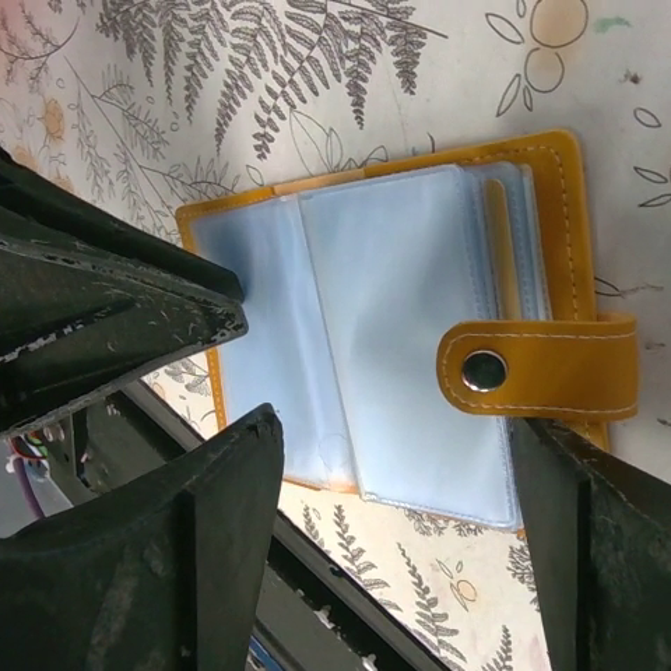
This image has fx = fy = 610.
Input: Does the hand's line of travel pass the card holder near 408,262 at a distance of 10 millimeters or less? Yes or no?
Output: No
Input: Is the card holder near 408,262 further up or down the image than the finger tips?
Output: Up
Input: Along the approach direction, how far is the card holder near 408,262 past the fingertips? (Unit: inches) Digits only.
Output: 1.2
